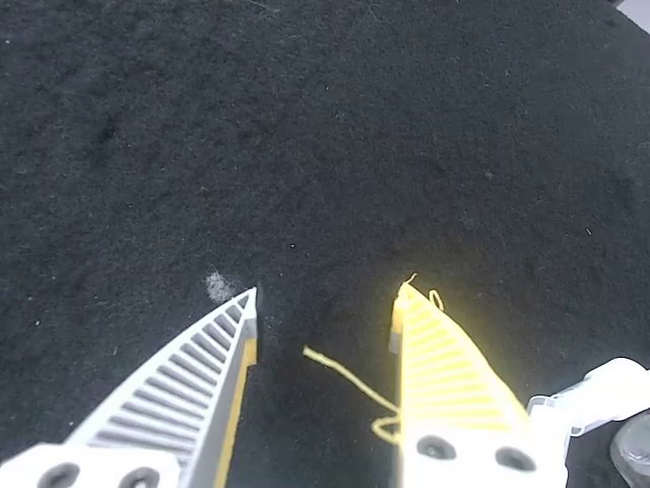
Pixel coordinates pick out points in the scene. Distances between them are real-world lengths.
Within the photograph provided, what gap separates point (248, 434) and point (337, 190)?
10.2cm

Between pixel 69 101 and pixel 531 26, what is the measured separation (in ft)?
0.855

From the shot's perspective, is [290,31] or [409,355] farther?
[290,31]

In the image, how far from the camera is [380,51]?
9.20 inches

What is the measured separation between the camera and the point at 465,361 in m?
0.104

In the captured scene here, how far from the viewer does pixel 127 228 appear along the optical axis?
0.168 meters

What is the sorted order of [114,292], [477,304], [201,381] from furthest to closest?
[477,304] > [114,292] > [201,381]

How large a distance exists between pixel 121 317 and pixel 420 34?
0.670ft

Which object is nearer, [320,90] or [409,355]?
[409,355]

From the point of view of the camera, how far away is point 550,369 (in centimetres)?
20.4

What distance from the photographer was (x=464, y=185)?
0.733 ft

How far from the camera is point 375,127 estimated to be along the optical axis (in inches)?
8.54

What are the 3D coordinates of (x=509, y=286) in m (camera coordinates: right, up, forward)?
(0.090, -0.022, 0.212)

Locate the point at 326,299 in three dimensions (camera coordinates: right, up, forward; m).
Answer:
(0.005, -0.024, 0.182)

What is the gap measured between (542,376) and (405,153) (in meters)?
0.116

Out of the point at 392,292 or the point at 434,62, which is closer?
the point at 392,292

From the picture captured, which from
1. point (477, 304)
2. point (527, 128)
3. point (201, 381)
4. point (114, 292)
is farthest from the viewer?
point (527, 128)

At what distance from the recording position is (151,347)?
15.7cm

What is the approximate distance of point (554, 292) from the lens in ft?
0.719

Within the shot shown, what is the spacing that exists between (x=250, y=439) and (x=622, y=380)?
0.156 meters

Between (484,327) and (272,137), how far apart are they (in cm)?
12.3

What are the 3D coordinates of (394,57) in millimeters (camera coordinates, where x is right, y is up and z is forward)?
(42, 91, 235)

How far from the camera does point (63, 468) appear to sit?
0.073 metres
